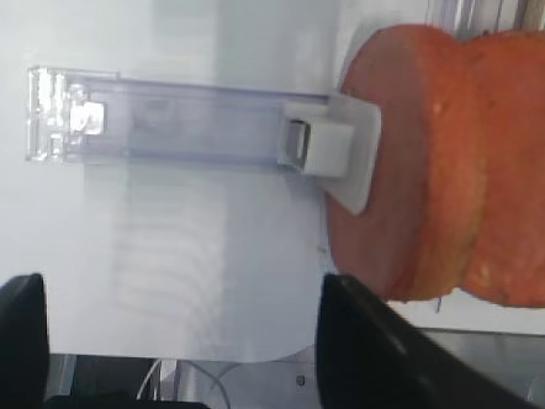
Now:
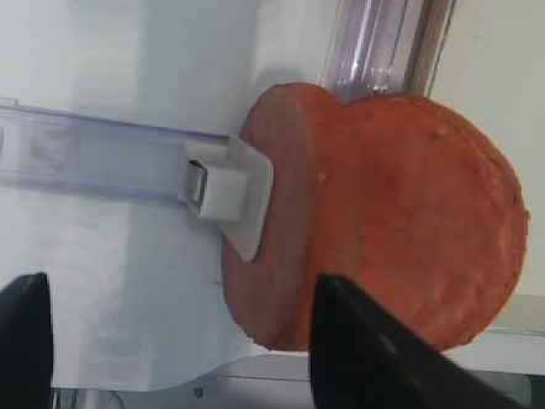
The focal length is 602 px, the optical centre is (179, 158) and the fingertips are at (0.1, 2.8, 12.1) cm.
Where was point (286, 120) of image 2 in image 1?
[394, 60]
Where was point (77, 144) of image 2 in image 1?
[177, 113]
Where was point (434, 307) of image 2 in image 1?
out of view
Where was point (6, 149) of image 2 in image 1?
[111, 122]
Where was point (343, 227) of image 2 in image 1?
[464, 160]
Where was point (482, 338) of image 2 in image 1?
out of view
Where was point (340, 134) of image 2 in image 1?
[455, 65]
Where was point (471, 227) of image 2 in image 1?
out of view
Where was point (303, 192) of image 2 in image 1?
[417, 129]
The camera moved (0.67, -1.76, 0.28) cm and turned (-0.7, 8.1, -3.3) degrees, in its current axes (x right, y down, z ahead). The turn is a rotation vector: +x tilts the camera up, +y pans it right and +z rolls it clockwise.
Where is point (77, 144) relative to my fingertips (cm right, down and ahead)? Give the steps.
Match in image 1: (177, 113)
Lens distortion: small
Corrected for the turn = (177, 113) rotated by (0.7, -8.1, 3.3) degrees = (94, 103)
Parallax in y = 103 - 144 = -41 px
Pixels from centre = 103 - 158 = -55 px
Depth = (focal length * move down - pixels from centre * move ahead) / parallax = (602 * (-1.76) - (-55) * 0.28) / (-41) = (-1059.52 - (-15.4)) / (-41) = -1044.12 / (-41) = 25.5 cm
Right of the camera = (x - centre x) * depth / focal length = (77 - 179) * 25.5 / 602 = -4.3 cm
Down from the camera = (y - centre y) * depth / focal length = (144 - 158) * 25.5 / 602 = -0.6 cm
Offset = (right, down, depth) - fingertips = (-4.3, -0.6, 25.5) - (0.1, 2.8, 12.1) = (-4.4, -3.4, 13.4) cm
Between the fingers? no
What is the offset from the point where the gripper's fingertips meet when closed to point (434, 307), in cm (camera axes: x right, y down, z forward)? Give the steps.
Match in image 1: out of view, so can't triangulate
Depth ≈ 21.6 cm
Right of the camera = (x - centre x) * depth / focal length = (434 - 179) * 21.6 / 602 = 9.1 cm
Down from the camera = (y - centre y) * depth / focal length = (307 - 158) * 21.6 / 602 = 5.3 cm
Offset = (right, down, depth) - fingertips = (9.1, 5.3, 21.6) - (0.1, 2.8, 12.1) = (9.0, 2.5, 9.5) cm
Between the fingers? no
